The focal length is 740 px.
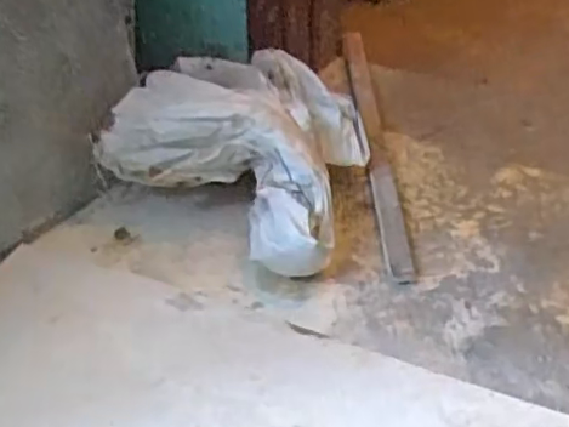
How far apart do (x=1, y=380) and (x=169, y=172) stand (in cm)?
27.3

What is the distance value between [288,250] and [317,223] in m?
0.050

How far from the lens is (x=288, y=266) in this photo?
0.767 m

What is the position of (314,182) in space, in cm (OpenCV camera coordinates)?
(3.2, -3.3, 79.2)

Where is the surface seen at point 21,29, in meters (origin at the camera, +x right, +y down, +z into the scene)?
(-0.278, -0.194, 0.779)

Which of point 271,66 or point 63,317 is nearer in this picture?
point 63,317

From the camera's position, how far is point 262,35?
127.5 cm

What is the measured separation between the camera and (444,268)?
2.642 ft

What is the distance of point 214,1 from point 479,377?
0.683 metres

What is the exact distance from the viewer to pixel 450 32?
4.843 ft

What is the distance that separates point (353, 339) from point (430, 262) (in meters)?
0.144

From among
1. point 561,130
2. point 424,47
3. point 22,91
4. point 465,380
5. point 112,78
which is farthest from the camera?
point 424,47

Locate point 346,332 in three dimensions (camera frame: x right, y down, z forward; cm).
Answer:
(6.1, 11.8, 73.2)

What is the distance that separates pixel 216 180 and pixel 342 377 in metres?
0.283

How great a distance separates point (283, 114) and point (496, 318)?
326 mm

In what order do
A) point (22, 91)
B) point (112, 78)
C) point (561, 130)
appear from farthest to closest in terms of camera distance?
1. point (561, 130)
2. point (112, 78)
3. point (22, 91)

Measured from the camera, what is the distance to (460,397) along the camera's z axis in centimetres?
65.8

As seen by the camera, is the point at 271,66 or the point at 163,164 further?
the point at 271,66

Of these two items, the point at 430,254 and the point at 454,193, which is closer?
the point at 430,254

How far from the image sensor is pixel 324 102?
0.933m

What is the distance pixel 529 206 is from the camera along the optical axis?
35.05 inches

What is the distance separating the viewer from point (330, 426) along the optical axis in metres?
0.630

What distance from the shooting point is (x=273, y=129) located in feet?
2.662
